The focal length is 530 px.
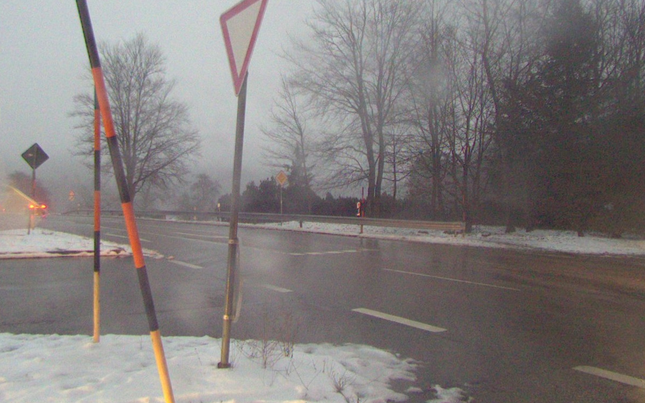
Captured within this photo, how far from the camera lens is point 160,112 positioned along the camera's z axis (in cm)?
4542

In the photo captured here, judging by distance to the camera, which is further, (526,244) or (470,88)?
(470,88)

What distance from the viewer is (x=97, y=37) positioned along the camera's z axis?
2363mm

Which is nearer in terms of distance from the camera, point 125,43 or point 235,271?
point 125,43

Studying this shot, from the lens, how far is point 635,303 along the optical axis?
850cm

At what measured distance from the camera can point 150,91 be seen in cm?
4782

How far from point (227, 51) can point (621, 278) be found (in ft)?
32.3

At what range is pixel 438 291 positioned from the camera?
353 inches

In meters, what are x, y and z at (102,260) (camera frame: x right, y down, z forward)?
(-5.27, 1.37, 12.21)

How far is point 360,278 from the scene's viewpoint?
32.1ft

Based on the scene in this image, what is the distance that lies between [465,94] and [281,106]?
12.7m

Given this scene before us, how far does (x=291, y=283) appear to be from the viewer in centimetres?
906

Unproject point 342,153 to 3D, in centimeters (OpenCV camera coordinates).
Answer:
(111, -277, 3239)

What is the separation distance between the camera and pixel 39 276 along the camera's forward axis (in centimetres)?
815

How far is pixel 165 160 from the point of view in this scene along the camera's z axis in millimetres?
49094

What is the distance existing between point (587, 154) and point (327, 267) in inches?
617

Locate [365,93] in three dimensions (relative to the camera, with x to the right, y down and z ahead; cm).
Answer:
(227, -573, 2985)

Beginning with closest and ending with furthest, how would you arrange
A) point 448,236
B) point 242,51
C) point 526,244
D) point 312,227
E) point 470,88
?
point 242,51, point 526,244, point 448,236, point 470,88, point 312,227

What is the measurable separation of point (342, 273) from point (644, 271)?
6458 mm

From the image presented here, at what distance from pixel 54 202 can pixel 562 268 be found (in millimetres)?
59032

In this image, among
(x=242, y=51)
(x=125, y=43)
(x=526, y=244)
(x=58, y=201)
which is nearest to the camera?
(x=125, y=43)

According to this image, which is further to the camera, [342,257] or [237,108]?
[342,257]

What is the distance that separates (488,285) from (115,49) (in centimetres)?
844
